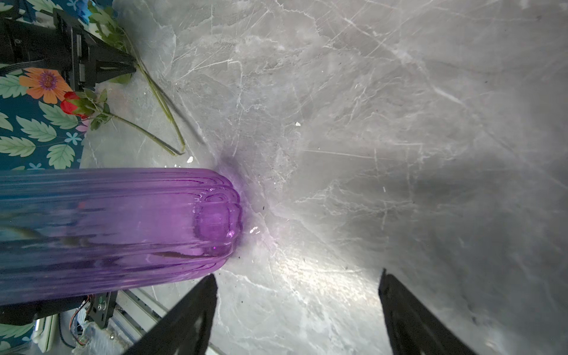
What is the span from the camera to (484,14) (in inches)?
5.36

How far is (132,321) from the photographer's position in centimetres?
30.2

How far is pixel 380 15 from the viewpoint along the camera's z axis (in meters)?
0.172

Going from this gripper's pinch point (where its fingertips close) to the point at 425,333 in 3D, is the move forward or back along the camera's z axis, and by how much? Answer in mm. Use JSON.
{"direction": "back", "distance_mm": 33}

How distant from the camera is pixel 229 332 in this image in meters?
0.210

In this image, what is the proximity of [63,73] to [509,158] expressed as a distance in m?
0.560

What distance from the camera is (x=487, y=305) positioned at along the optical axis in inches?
4.63

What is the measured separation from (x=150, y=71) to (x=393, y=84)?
1.438ft

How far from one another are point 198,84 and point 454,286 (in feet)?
1.158

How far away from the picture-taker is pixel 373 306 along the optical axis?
147 millimetres

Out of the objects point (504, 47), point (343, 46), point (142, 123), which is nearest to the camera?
point (504, 47)

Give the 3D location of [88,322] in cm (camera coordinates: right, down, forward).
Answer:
(-34.9, 23.6, 33.7)

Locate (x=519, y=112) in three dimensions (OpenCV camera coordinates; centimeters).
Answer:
(13.9, -3.5, 12.1)

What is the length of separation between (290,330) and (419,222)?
13.9 cm

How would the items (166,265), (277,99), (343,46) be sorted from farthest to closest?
(277,99), (343,46), (166,265)

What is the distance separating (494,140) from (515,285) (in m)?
0.080

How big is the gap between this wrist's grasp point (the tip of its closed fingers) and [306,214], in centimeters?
9.0

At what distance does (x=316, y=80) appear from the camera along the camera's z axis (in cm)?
19.6

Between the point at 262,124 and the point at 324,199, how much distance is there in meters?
0.107

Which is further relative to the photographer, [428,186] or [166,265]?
[166,265]

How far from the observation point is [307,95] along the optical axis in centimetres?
19.9

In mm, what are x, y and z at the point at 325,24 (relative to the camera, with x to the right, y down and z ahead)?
(32, -139, 199)

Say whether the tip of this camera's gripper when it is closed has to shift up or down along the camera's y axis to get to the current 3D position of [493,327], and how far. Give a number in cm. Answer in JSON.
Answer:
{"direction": "down", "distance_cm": 3.3}

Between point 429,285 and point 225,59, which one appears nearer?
point 429,285

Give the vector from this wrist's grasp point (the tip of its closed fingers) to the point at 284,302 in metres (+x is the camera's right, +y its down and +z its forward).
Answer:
(-0.008, 0.061, 0.088)

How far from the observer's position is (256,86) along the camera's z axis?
236mm

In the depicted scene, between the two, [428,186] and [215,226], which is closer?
[428,186]
